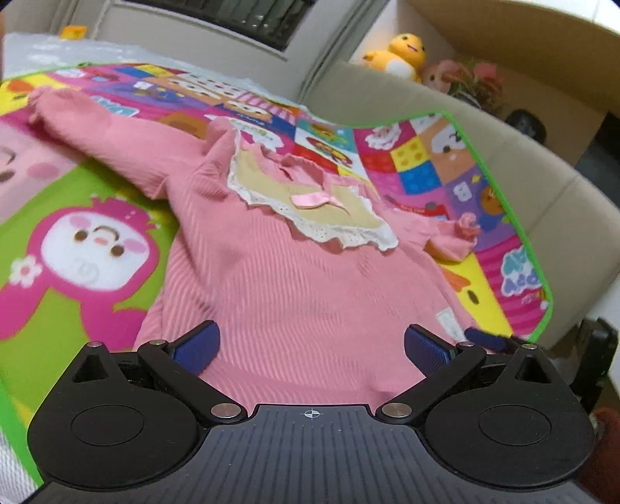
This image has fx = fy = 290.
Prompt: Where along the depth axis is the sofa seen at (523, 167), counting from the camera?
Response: approx. 47.7 cm

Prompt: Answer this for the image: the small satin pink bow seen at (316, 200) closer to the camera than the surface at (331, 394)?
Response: no

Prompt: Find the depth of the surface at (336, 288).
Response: approx. 22.3 cm

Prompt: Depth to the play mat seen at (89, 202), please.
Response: approx. 15.4 cm

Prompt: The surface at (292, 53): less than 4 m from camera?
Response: yes

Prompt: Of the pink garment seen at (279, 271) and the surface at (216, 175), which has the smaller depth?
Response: the pink garment seen at (279, 271)

